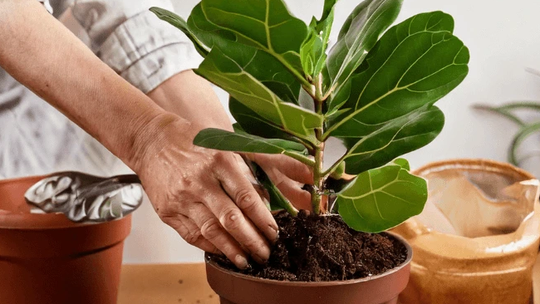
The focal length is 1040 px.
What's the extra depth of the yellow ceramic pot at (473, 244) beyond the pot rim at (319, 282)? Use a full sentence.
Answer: The depth of the yellow ceramic pot at (473, 244) minus the depth of the pot rim at (319, 282) comes out to 27.8 cm.
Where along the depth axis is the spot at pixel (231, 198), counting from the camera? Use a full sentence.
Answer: The distance from the camera to the spot at pixel (231, 198) is 96.4 cm.
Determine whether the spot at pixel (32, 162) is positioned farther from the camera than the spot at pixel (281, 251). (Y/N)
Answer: Y
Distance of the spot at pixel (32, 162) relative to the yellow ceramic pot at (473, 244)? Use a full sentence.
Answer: The Euclidean distance from the yellow ceramic pot at (473, 244) to the spot at pixel (32, 162) measures 57.3 cm.
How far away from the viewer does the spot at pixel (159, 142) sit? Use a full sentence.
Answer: The camera sees the spot at pixel (159, 142) at a depth of 98.1 cm.
